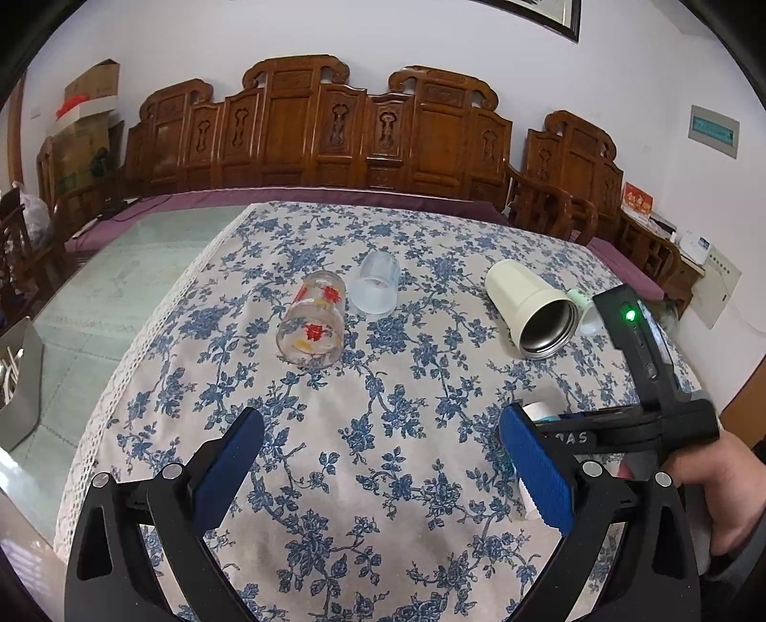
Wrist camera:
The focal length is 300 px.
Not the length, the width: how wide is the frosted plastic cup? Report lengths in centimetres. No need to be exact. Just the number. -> 5
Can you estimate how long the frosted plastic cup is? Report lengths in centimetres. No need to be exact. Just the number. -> 9
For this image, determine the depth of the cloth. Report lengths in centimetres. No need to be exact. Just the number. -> 25
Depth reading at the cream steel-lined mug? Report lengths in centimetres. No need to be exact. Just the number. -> 30
